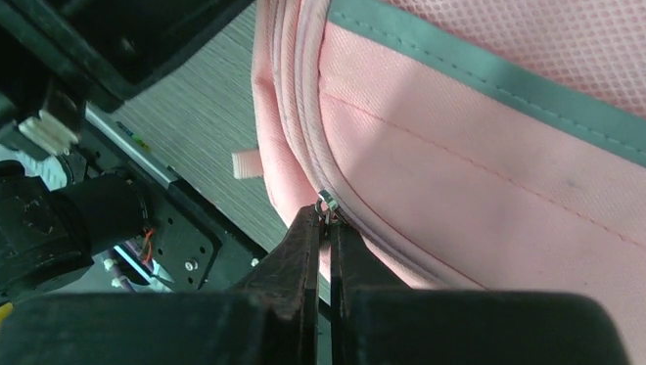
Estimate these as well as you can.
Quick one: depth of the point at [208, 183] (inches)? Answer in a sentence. The point at [208, 183] is at a depth of 14 in.
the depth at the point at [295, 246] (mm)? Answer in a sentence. The estimated depth of the point at [295, 246] from the camera is 108 mm.
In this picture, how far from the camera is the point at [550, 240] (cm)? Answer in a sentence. The depth of the point at [550, 240] is 12 cm.
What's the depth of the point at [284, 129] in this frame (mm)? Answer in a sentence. The point at [284, 129] is at a depth of 142 mm.
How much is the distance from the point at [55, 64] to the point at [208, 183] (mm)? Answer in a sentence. The distance from the point at [55, 64] to the point at [208, 183] is 260 mm.
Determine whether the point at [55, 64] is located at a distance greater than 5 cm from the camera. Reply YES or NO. YES.
